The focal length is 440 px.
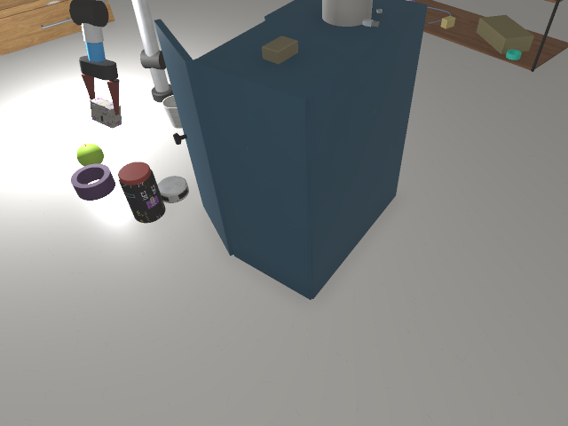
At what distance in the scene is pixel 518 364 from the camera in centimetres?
85.4

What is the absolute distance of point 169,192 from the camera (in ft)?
4.03

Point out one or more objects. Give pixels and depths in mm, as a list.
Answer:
- can (173, 189): 1234 mm
- block (280, 50): 697 mm
- jar (141, 192): 1113 mm

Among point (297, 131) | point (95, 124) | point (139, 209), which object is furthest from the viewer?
point (95, 124)

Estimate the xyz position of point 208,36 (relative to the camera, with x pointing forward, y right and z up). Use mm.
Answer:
(2022, -347, 807)

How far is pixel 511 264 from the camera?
1.02 m

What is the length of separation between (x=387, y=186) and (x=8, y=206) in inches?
41.76

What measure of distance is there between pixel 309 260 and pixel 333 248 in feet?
0.32

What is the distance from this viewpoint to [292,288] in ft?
3.32

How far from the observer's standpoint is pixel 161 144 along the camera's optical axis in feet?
4.75

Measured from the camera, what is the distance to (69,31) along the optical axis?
207.5 cm

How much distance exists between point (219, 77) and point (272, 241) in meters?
0.36

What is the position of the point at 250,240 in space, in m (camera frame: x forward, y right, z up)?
(0.993, -0.075, -0.063)

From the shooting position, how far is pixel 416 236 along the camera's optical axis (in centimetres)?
110.5

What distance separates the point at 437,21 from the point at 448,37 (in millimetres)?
170

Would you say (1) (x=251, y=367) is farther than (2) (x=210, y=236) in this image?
No

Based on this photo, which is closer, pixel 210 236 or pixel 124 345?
pixel 124 345

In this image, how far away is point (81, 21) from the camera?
1172 millimetres
